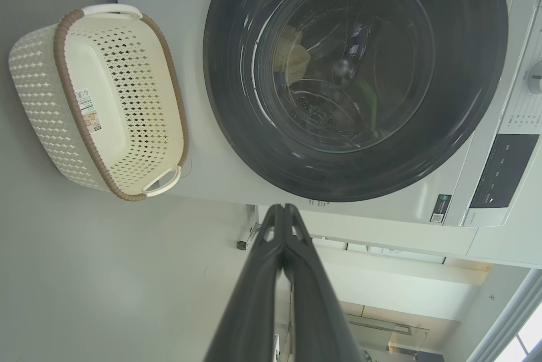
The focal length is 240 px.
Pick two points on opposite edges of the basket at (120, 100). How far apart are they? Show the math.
True size ≈ 23.4 cm
Endpoints: (36, 133), (176, 79)
Size in the image = √((176 - 36)² + (133 - 79)²) = 150 px
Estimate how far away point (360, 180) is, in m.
0.451
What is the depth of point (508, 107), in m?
0.381
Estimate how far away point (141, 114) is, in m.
0.501
